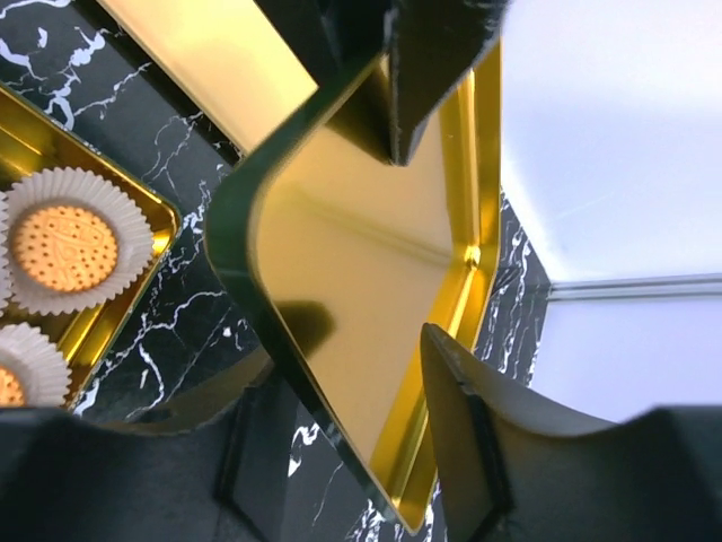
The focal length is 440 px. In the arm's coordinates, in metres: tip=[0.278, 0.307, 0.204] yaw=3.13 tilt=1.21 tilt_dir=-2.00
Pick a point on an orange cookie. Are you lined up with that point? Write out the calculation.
Orange cookie: at (63, 245)
Where the gripper would land if lowered vertically: (354, 333)
Error right in the picture ≈ -0.053 m
Error up in the picture ≈ 0.050 m
Picture right, in the arm's axes = (cos(yaw), sin(yaw)) = (cos(3.13), sin(3.13)) = (-1.000, 0.012)
Picture up, in the arm's axes = (-sin(yaw), cos(yaw)) = (-0.012, -1.000)
Move = error right × picture right + error up × picture up = -0.053 × (-1.000, 0.012) + 0.050 × (-0.012, -1.000) = (0.052, -0.051) m
New position = tip + move = (0.278, 0.307) + (0.052, -0.051) = (0.330, 0.256) m
Distance to move = √(0.052² + (-0.051)²) = 0.073 m
Lined up (within 0.02 m)? 0.073 ≥ 0.02, so no
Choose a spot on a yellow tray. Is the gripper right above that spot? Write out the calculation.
Yellow tray: at (34, 143)
Where the gripper would land if lowered vertically: (354, 333)
Error right in the picture ≈ -0.071 m
Error up in the picture ≈ 0.100 m
Picture right, in the arm's axes = (cos(yaw), sin(yaw)) = (cos(3.13), sin(3.13)) = (-1.000, 0.012)
Picture up, in the arm's axes = (-sin(yaw), cos(yaw)) = (-0.012, -1.000)
Move = error right × picture right + error up × picture up = -0.071 × (-1.000, 0.012) + 0.100 × (-0.012, -1.000) = (0.070, -0.101) m
New position = tip + move = (0.278, 0.307) + (0.070, -0.101) = (0.348, 0.206) m
Distance to move = √(0.070² + (-0.101)²) = 0.123 m
Lined up (within 0.02 m)? 0.123 ≥ 0.02, so no
